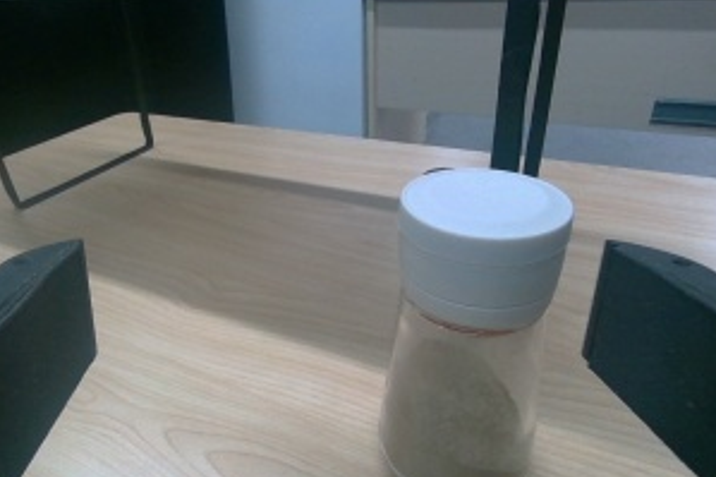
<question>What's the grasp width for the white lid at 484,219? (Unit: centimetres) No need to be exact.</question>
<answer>Something like 6 centimetres.</answer>
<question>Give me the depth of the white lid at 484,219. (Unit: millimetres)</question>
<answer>193 millimetres from the camera.</answer>
